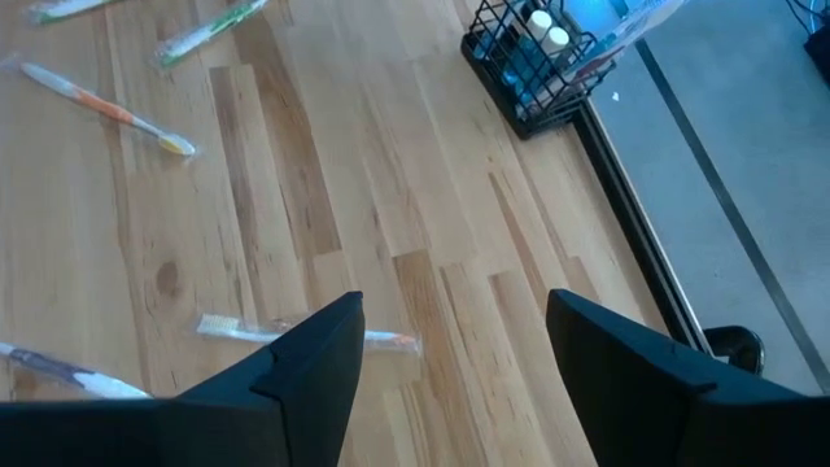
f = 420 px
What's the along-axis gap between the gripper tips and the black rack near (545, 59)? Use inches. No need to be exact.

About 15 in, forward only.

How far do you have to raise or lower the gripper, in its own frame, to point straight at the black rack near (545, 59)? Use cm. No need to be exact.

Move the gripper 7 cm up.

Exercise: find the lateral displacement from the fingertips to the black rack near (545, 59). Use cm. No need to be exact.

It comes to 12 cm right.

